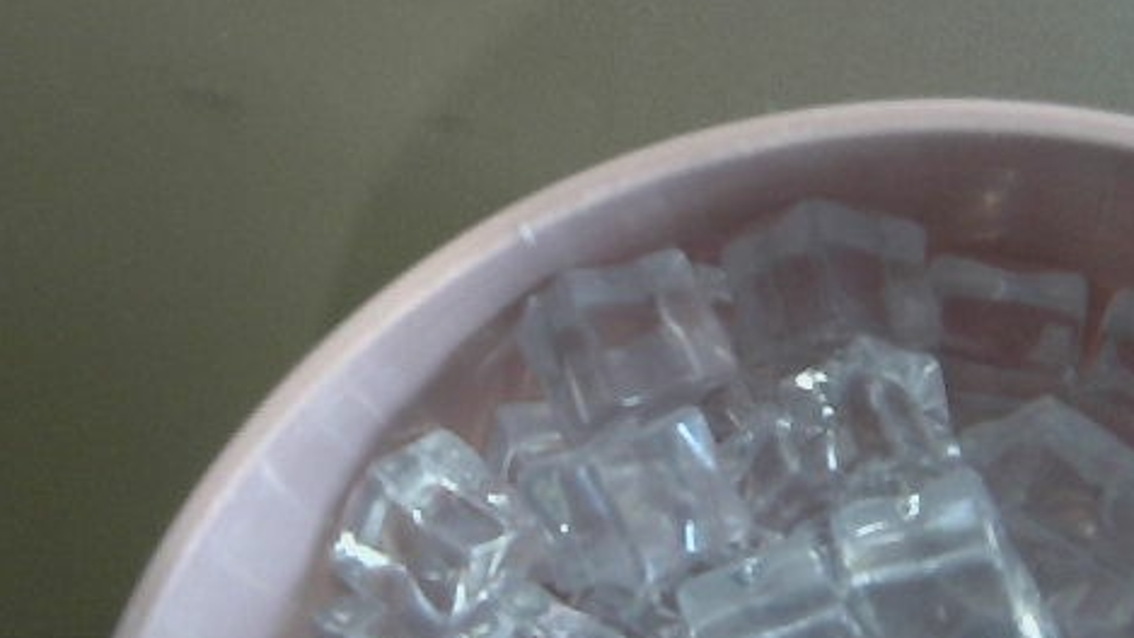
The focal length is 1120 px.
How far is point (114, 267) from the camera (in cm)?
22.8
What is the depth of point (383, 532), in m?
0.173
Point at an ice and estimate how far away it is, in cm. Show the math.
Position in the image: (825, 276)
Endpoints: (733, 299), (923, 262)
Apparent size = √((923 - 733)² + (299 - 262)²) = 194 px
True size ≈ 3.0 cm
Distance = focal length · true size / apparent size = 1120 · 3.0 / 194 = 17.3 cm
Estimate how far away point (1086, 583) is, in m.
0.162
